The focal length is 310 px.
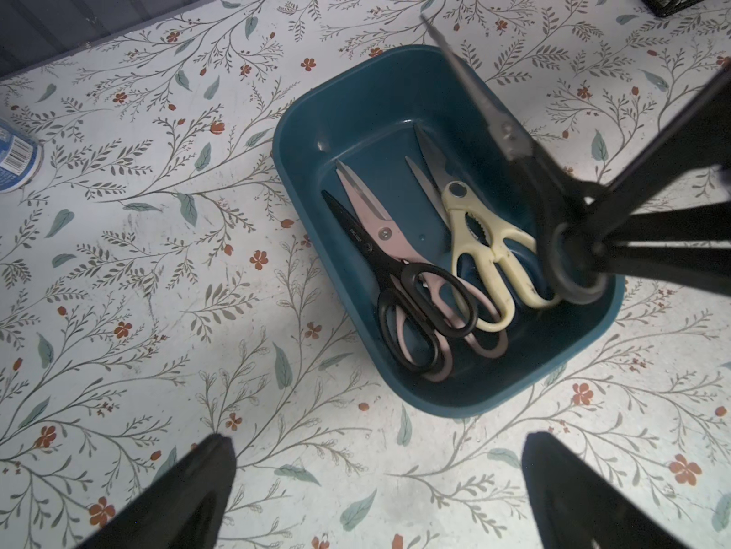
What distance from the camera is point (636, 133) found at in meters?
0.275

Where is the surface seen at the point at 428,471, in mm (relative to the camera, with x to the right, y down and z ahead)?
(46, 132, 218)

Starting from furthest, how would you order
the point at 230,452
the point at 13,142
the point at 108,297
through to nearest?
the point at 13,142
the point at 108,297
the point at 230,452

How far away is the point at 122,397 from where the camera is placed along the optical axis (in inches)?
10.08

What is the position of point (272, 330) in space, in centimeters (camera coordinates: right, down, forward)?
(-7.7, 4.3, 25.9)

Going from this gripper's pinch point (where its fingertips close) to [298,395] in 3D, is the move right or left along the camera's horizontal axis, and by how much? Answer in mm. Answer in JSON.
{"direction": "left", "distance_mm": 55}

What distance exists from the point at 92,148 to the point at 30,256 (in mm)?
118

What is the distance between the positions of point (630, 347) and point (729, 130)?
0.206 meters

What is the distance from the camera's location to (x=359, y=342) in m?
0.249

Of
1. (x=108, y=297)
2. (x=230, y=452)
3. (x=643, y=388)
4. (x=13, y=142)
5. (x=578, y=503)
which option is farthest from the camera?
(x=13, y=142)

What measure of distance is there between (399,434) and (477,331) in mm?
92

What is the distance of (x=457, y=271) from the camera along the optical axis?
241mm

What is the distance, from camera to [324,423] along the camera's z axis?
234mm

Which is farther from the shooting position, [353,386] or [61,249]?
[61,249]

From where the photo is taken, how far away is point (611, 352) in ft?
0.743

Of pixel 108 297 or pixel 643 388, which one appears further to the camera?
pixel 108 297

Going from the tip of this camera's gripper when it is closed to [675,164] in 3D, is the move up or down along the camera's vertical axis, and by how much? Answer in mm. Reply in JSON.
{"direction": "up", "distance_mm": 81}

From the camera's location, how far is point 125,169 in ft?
1.052

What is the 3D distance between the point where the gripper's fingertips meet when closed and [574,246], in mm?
107

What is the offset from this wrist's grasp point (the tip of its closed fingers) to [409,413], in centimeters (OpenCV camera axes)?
(3.0, 4.8, 13.5)

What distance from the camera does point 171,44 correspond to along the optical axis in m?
0.366

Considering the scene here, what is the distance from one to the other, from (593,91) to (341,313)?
31.6 centimetres

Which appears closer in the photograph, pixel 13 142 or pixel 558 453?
pixel 558 453

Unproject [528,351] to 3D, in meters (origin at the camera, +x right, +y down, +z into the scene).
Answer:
(0.111, 0.049, 0.204)

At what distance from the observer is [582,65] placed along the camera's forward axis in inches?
11.86

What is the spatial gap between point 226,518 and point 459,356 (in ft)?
0.658
